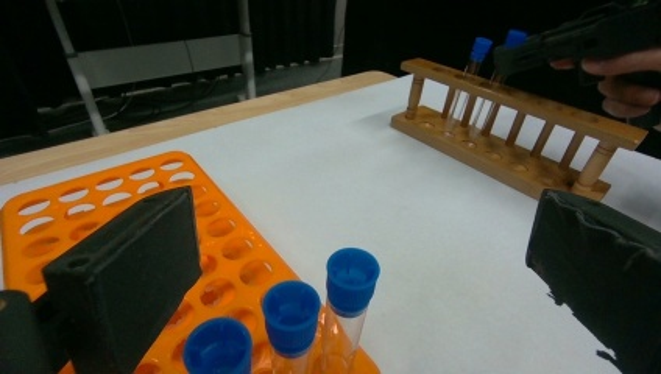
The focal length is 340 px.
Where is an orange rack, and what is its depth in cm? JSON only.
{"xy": [52, 215], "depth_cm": 21.7}
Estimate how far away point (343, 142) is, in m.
0.41
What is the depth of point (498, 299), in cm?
24.0
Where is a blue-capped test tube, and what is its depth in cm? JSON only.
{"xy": [351, 267], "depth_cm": 10.8}
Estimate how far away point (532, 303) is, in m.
0.24
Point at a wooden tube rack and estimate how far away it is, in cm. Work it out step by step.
Location: (513, 164)
Edges: (408, 105), (604, 168)
Apparent size = sqrt((604 - 408)**2 + (168 - 105)**2) = 206 px
True size ~ 21.4 cm
Depth = focal length * true size / apparent size = 340 * 21.4 / 206 = 35.3 cm
